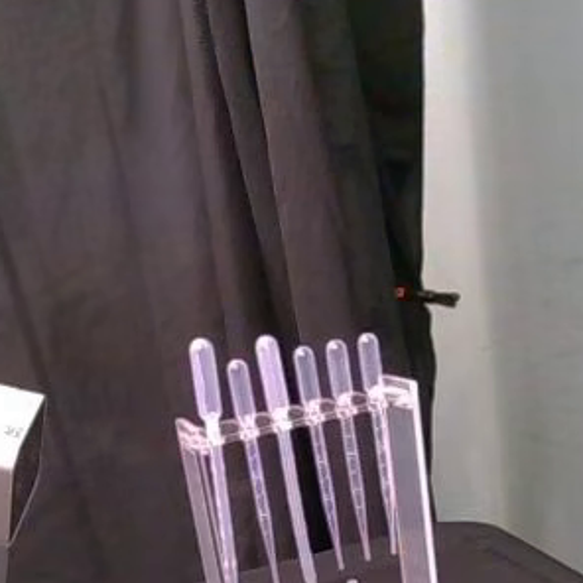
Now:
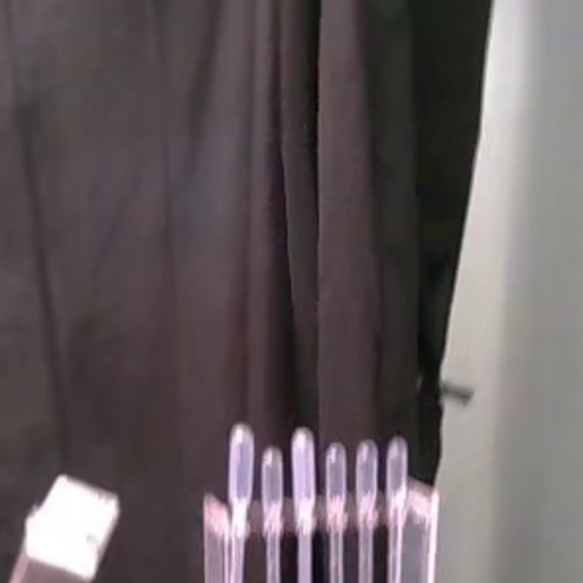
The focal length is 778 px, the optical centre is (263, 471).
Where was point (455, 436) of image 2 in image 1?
[449, 345]
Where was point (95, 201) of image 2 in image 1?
[41, 163]
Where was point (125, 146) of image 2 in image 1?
[61, 100]
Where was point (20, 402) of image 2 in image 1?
hidden
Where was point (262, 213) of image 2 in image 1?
[211, 144]
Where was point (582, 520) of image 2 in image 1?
out of view
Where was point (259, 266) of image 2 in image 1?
[216, 200]
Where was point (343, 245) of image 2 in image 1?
[297, 160]
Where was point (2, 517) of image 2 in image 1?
hidden
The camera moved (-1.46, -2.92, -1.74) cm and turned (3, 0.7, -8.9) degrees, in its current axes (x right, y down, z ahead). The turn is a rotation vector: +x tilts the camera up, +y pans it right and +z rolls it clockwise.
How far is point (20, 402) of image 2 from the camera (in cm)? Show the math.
Match in image 1: hidden, so can't triangulate
Estimated depth ≈ 116.3 cm
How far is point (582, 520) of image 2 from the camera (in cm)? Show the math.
Match in image 1: out of view, so can't triangulate
Estimated depth ≈ 110.6 cm
